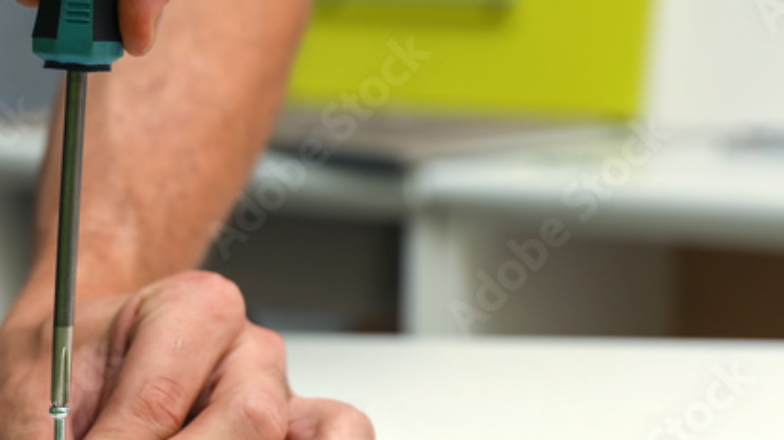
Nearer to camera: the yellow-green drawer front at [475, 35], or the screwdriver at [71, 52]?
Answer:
the screwdriver
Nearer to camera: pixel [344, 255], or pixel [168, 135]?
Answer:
pixel [168, 135]
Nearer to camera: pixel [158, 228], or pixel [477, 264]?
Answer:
pixel [158, 228]
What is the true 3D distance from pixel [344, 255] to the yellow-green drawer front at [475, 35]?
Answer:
approximately 0.26 m
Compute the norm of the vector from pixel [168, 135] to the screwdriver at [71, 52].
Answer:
approximately 0.28 m
